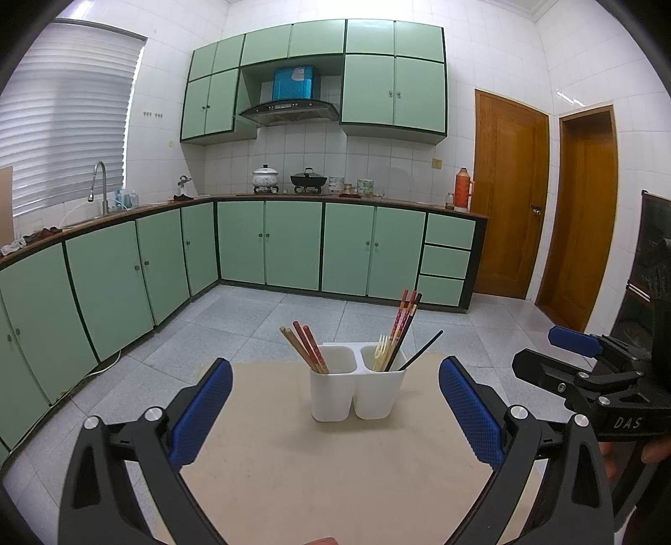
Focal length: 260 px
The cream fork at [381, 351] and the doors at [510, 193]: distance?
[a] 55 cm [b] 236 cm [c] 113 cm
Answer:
b
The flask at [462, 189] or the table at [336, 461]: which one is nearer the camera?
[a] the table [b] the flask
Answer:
a
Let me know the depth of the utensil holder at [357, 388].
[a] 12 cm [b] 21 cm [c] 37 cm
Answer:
c
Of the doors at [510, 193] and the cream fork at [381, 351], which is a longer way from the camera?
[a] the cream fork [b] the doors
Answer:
b
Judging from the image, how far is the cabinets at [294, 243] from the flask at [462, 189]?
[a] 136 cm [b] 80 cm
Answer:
a
